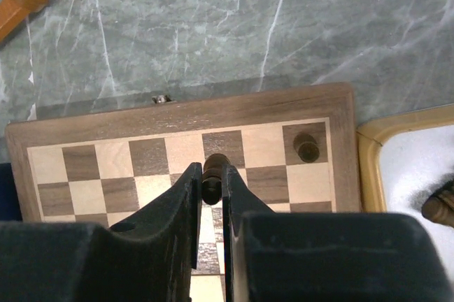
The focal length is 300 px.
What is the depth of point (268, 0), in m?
0.237
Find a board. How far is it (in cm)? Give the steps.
Position in the image: (91, 175)
Edge pixels: (14, 172), (355, 146)
Size in the image = √((355 - 14)² + (172 - 146)²) = 342 px
True size ≈ 28.6 cm
Distance = focal length × true size / size in the image = 300 × 28.6 / 342 = 25.1 cm
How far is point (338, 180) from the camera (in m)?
0.224
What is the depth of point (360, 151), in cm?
21.8
